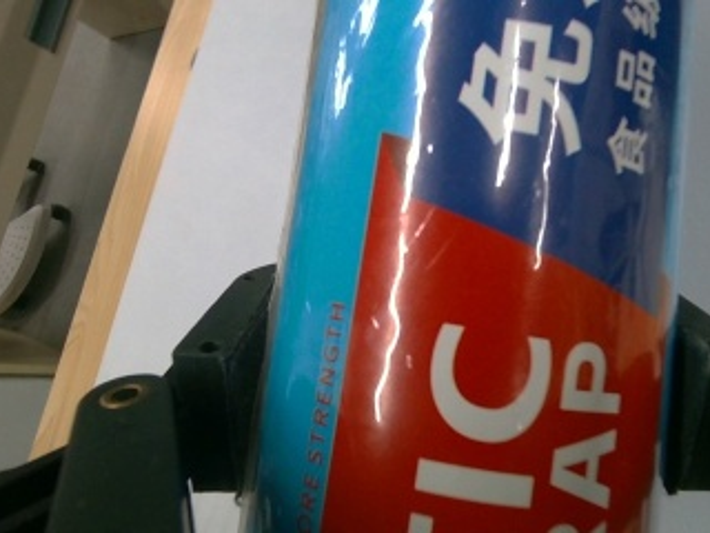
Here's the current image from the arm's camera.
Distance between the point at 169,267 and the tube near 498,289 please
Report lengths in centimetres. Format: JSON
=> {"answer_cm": 33.0}
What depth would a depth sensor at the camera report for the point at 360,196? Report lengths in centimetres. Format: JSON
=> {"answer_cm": 6.5}
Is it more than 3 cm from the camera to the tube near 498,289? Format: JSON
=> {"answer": true}
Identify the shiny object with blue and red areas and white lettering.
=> It looks like a packaged roll of plastic food wrap.
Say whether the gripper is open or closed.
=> Open, around an object
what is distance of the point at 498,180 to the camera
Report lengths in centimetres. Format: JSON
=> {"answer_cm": 6.0}
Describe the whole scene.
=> A shiny blue and red package with Chinese and English lettering fills much of the view, with black gripper parts on either side of it. Behind it is a white surface with a light wood edge. Part of a light-coloured chair with small holes is visible at the left, beyond the edge.
